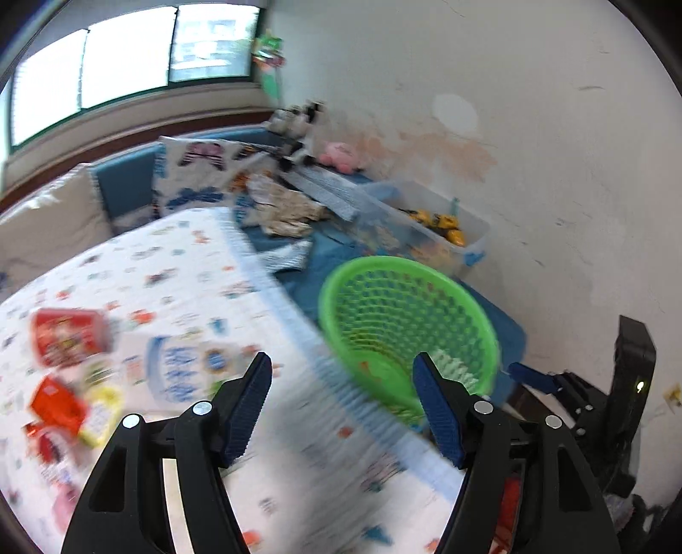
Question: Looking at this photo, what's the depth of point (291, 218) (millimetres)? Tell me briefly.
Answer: In camera coordinates, point (291, 218) has a depth of 1041 mm.

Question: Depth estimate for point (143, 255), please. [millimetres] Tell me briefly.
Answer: Point (143, 255) lies at roughly 368 mm from the camera.

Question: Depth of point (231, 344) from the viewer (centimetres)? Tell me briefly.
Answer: Point (231, 344) is at a depth of 28.2 cm.

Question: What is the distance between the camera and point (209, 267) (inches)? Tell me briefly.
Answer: The camera is separated from point (209, 267) by 14.6 in.

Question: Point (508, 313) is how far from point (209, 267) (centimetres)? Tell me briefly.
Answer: The distance separating point (209, 267) and point (508, 313) is roughly 98.4 cm.

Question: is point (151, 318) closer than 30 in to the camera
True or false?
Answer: true

